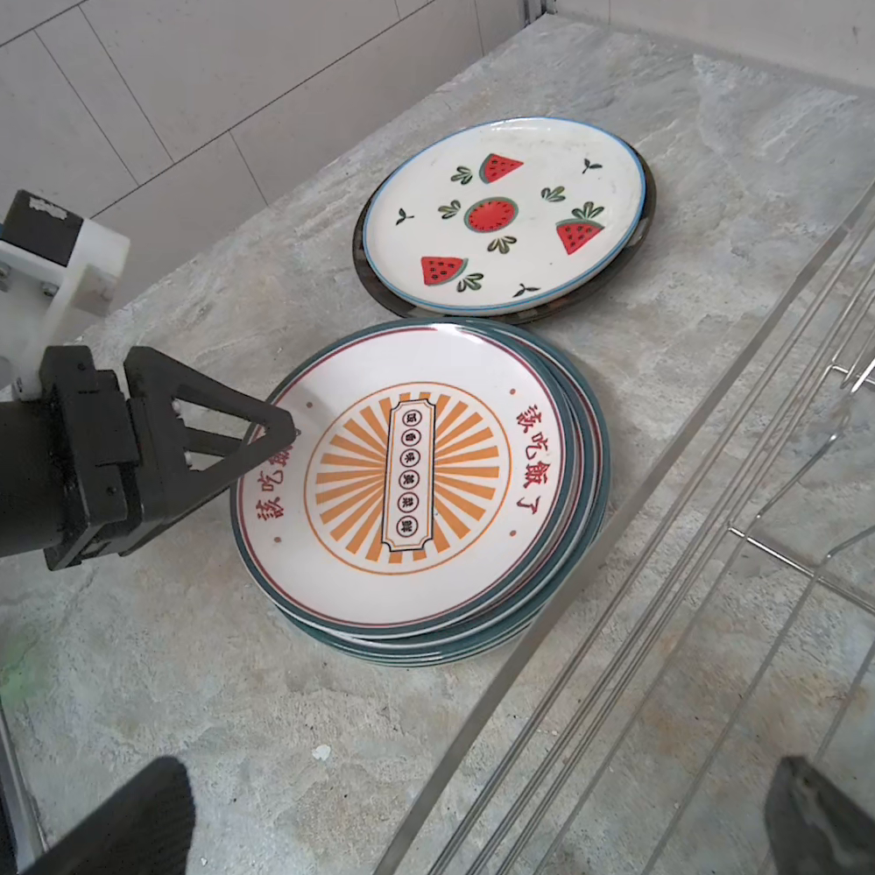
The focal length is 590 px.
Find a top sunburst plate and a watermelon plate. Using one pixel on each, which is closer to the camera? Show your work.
Top sunburst plate: at (426, 490), depth: about 31.7 cm
Watermelon plate: at (504, 216), depth: about 44.1 cm
Depths: 31.7 < 44.1
Closer: top sunburst plate
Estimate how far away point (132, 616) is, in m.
0.348
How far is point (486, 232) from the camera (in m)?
0.437
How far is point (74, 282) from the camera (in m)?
0.253
